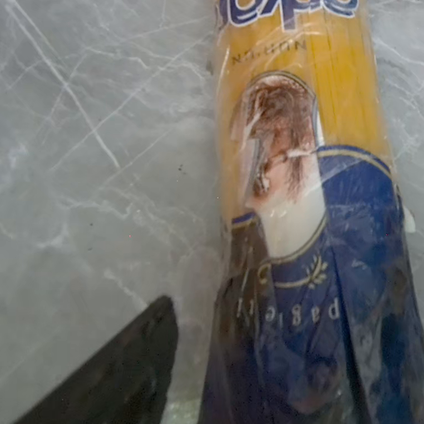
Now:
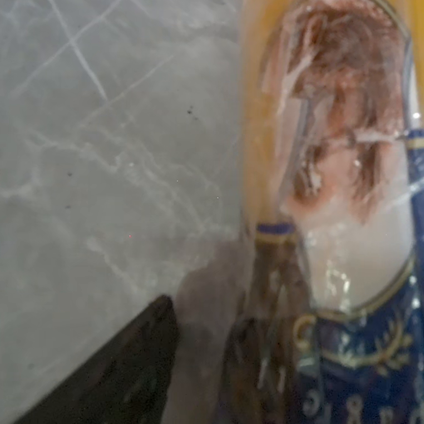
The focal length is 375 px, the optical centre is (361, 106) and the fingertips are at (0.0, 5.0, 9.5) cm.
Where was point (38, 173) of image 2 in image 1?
[66, 227]
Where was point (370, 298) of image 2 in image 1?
[301, 246]
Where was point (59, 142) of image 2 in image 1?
[83, 202]
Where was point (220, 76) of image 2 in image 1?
[201, 142]
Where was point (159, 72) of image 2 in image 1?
[157, 144]
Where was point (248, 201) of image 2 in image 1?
[225, 208]
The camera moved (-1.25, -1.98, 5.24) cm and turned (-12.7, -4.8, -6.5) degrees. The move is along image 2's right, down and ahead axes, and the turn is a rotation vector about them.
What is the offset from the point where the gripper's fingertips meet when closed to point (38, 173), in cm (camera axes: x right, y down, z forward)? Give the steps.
Match in image 1: (66, 227)
Lens distortion: small
With the camera's turn undone = (66, 227) rotated by (12.7, 4.8, 6.5) degrees = (117, 107)
Shift in x = 117 - 38 = 79 px
Pixels from centre = 117 - 361 = -244 px
Depth = (focal length * move right - pixels from centre * move ahead) / shift = (375 * (-1.25) - (-244) * 5.24) / 79 = (-468.75 - (-1278.56)) / 79 = 809.81 / 79 = 10.3 cm
Right of the camera = (x - centre x) * depth / focal length = (38 - 361) * 10.3 / 375 = -8.9 cm
Down from the camera = (y - centre y) * depth / focal length = (173 - 106) * 10.3 / 375 = 1.8 cm
From the fingertips = (right, down, depth) - fingertips = (-8.9, 1.8, 10.3) - (0.0, 5.0, 9.5) = (-8.9, -3.2, 0.8) cm
Between the fingers? no
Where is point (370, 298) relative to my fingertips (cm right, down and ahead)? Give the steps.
Match in image 1: (301, 246)
Lens distortion: small
With the camera's turn undone = (301, 246) rotated by (12.7, 4.8, 6.5) degrees = (325, 151)
Shift in y = 151 - 298 = -147 px
Pixels from centre = 151 - 106 = 45 px
Depth = (focal length * move down - pixels from centre * move ahead) / shift = (375 * (-1.98) - 45 * 5.24) / (-147) = (-742.5 - 235.8) / (-147) = -978.3 / (-147) = 6.7 cm
Right of the camera: about 0.2 cm
Down from the camera: about 3.2 cm
From the fingertips = (right, down, depth) - fingertips = (0.2, 3.2, 6.7) - (0.0, 5.0, 9.5) = (0.2, -1.8, -2.8) cm
Between the fingers? no
